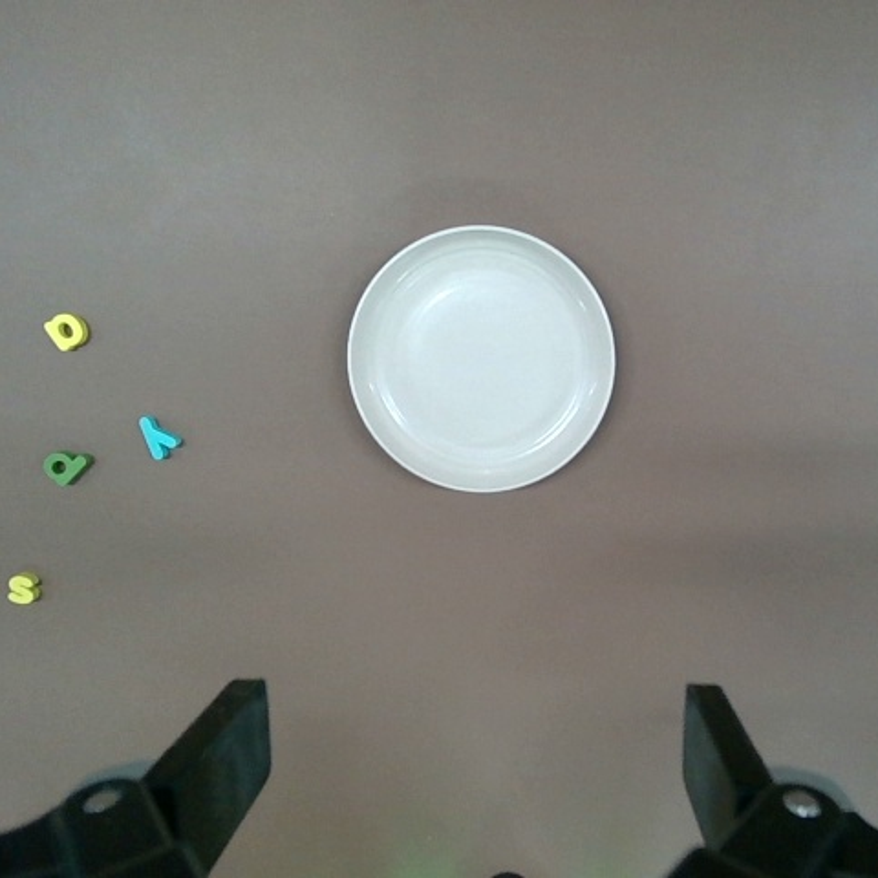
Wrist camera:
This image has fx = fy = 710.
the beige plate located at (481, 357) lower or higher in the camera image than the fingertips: higher
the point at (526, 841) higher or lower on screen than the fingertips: lower
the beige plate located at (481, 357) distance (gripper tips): 402 millimetres
